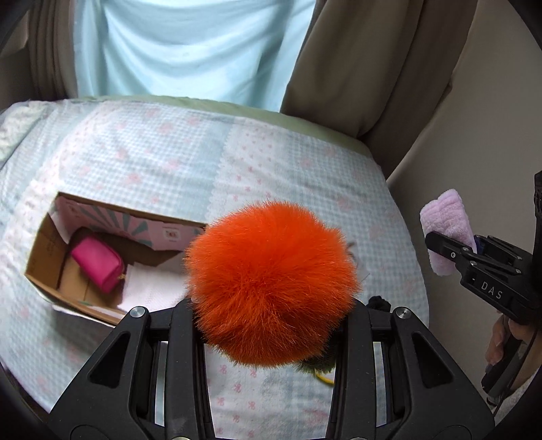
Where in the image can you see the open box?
(51, 267)

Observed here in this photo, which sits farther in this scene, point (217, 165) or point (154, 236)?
point (217, 165)

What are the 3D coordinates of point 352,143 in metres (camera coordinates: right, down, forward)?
(0.317, -0.256, 0.741)

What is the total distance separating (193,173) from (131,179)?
0.155 m

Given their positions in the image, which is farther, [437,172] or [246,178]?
[437,172]

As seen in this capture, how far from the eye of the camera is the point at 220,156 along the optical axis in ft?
1.666

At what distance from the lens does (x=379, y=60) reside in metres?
0.493

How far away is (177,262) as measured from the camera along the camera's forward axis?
32.7 centimetres

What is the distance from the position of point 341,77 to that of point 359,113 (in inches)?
6.16

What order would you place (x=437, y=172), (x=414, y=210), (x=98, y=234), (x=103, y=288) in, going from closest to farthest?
(x=103, y=288), (x=98, y=234), (x=437, y=172), (x=414, y=210)

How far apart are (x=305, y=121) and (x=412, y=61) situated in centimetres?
50.2

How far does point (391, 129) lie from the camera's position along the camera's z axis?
2.270 feet

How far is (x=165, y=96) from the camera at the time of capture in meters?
0.644

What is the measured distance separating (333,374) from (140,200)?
49.6cm

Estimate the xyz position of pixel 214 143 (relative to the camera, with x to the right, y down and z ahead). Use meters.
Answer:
(-0.154, -0.178, 0.531)

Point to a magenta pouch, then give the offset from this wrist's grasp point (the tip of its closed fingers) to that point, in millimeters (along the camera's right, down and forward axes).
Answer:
(98, 264), offset (-279, 55, 112)

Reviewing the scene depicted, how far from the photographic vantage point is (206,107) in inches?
25.04

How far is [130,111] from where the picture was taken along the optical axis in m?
0.538

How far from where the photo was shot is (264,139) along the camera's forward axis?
587 millimetres

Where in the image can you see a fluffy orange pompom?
(271, 284)
